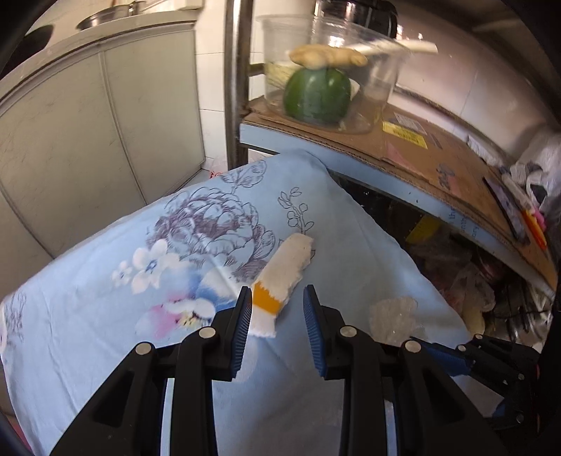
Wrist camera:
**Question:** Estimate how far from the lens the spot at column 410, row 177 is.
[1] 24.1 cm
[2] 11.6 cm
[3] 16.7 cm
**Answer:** 1

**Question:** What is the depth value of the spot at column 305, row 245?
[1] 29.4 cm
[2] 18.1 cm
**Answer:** 2

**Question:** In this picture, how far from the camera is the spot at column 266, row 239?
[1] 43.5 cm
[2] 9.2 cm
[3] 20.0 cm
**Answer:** 3

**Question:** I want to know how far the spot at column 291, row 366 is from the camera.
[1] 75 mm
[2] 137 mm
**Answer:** 2

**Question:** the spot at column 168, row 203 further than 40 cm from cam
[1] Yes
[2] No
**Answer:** 2

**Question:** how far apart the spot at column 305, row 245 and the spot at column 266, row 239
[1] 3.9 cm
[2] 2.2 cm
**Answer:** 1

